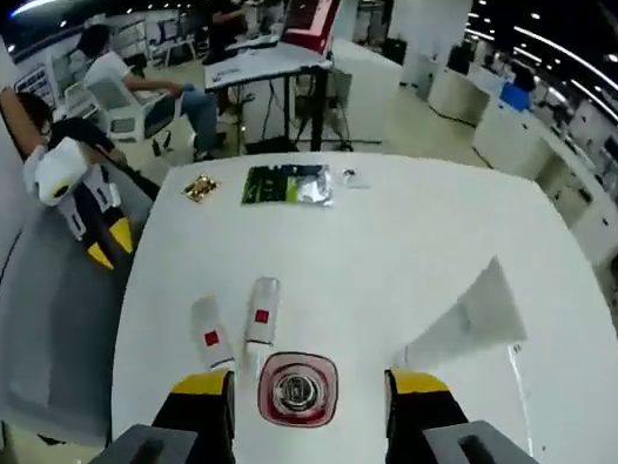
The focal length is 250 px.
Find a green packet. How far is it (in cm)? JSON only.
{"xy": [271, 183], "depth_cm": 43.5}
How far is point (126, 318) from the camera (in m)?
0.279
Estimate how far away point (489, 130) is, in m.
1.829
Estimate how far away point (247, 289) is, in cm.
31.9
